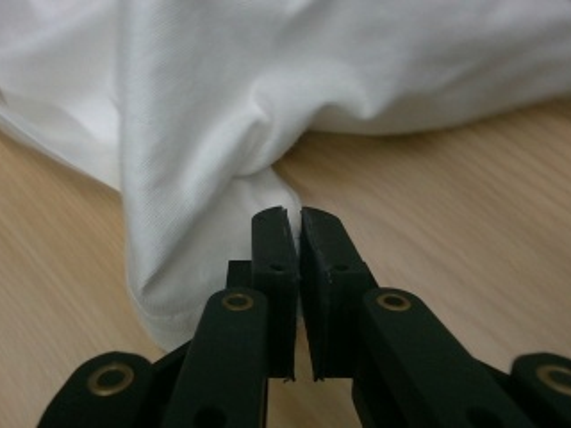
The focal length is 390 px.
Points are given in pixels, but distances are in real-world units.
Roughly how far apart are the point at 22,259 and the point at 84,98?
60mm

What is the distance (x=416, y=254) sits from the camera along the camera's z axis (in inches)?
4.92

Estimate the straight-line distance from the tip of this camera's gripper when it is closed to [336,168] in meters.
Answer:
0.03

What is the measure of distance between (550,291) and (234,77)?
4.53 inches

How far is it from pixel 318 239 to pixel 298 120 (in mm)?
44

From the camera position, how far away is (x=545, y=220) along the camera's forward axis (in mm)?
127

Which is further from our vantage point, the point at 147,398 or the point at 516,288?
the point at 516,288

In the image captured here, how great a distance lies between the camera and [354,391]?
0.08 m

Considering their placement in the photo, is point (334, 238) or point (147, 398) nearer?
point (147, 398)

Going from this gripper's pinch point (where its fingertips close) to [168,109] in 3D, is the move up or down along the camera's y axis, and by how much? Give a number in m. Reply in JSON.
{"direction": "up", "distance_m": 0.036}

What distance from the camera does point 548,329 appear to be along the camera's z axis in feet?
0.39

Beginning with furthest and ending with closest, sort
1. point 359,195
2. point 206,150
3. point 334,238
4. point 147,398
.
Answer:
point 359,195 → point 206,150 → point 334,238 → point 147,398

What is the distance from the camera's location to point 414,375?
53 mm

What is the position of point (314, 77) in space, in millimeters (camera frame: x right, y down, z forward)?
(9, -44, 127)

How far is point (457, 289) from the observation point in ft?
0.40

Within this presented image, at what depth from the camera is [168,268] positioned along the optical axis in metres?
0.10

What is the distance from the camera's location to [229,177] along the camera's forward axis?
0.360 ft

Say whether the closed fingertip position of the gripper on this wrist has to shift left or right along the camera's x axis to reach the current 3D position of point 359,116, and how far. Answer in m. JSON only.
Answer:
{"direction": "right", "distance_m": 0.024}

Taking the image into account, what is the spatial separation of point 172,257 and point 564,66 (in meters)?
0.14

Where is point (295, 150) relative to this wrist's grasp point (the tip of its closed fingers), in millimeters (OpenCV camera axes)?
(2, -28, 18)

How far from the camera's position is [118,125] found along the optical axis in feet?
0.39

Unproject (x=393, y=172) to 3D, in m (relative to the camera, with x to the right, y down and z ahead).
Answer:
(0.036, -0.014, 0.132)

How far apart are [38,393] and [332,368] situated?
0.325 feet

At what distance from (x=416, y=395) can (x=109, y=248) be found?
0.358 feet

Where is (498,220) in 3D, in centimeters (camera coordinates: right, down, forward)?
(6.7, 0.2, 12.7)

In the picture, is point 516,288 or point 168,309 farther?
point 516,288

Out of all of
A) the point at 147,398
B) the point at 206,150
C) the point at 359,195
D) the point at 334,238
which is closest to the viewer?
the point at 147,398
